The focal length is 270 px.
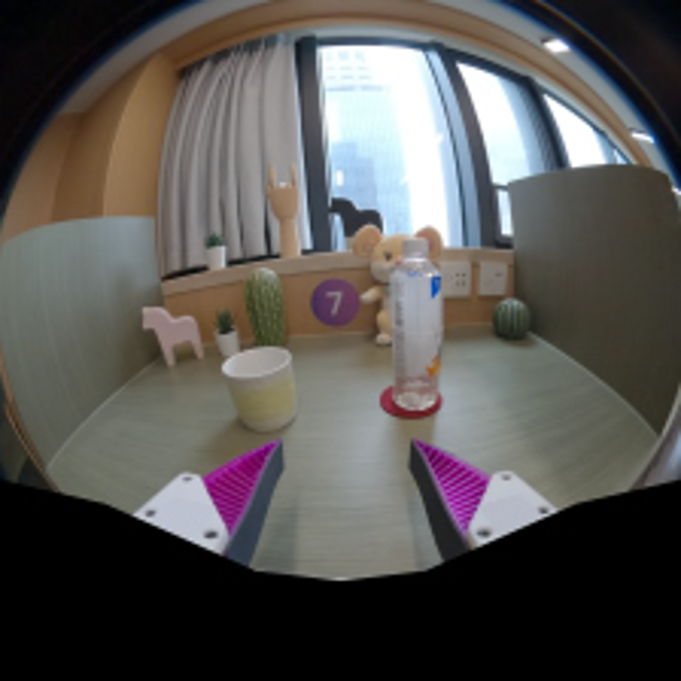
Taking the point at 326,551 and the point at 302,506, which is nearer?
the point at 326,551

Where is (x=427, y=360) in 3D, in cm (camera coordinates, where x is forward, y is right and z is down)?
(30.3, 10.1, 2.4)

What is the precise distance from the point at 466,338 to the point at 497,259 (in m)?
0.24

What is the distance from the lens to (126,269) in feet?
1.51

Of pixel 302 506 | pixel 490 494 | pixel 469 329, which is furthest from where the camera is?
pixel 469 329

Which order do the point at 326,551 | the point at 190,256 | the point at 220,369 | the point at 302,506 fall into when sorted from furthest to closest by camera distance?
the point at 190,256 → the point at 220,369 → the point at 302,506 → the point at 326,551

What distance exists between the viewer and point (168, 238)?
0.79m

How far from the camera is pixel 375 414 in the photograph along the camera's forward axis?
0.34m

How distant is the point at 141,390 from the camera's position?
1.421 feet

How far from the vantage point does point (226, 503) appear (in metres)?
0.08

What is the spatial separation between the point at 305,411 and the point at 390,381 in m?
0.15

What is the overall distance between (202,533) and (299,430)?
0.881 ft

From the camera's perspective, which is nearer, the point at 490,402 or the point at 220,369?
the point at 490,402

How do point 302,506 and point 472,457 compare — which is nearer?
point 302,506

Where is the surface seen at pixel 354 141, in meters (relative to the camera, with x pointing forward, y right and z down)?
(1.025, 0.062, -0.962)

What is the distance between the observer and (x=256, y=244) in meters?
0.85

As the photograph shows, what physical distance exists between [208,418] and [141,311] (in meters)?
0.41

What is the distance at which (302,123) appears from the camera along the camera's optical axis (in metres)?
0.87

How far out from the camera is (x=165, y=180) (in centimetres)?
76.6

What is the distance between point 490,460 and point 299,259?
1.808 feet

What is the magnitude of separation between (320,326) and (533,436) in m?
0.53

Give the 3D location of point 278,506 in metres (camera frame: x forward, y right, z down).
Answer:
(0.208, -0.059, 0.156)

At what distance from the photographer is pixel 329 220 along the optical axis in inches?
40.58
